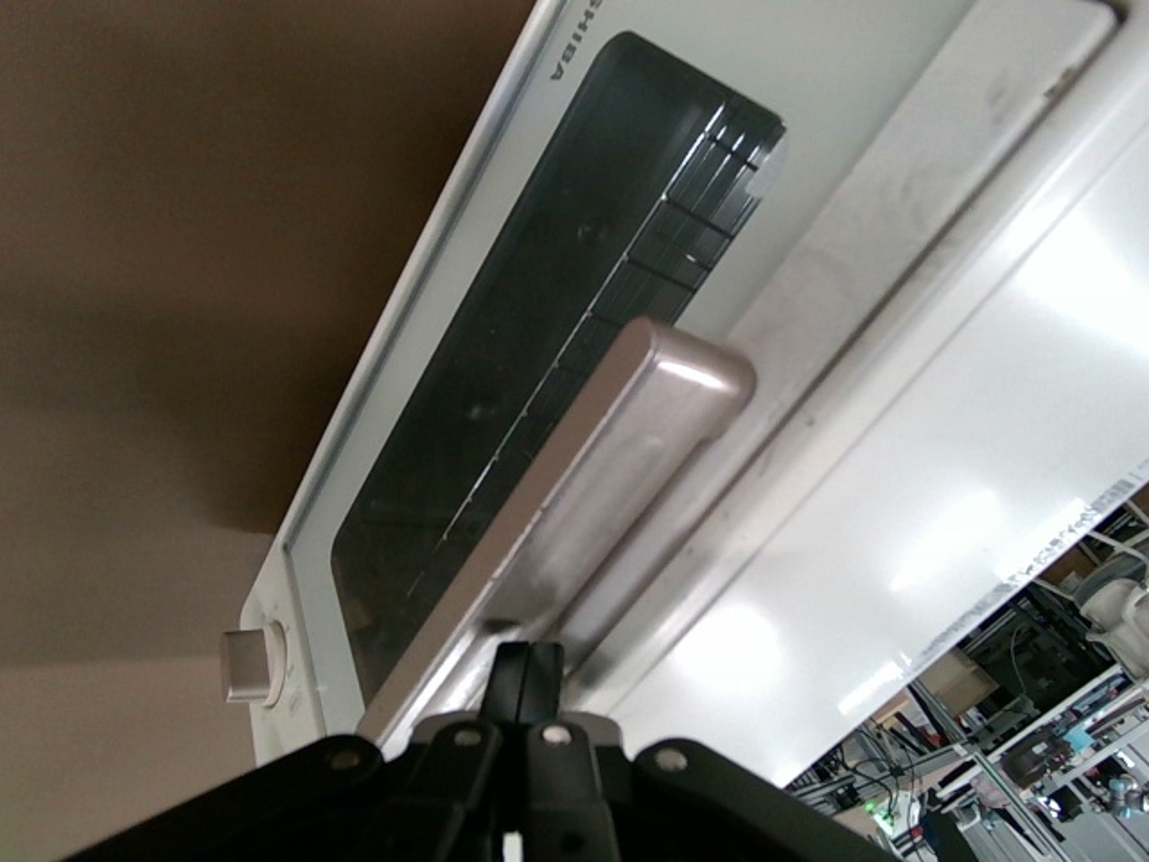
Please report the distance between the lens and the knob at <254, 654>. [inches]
Roughly 11.9 in
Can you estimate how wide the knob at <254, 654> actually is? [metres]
Roughly 0.028 m
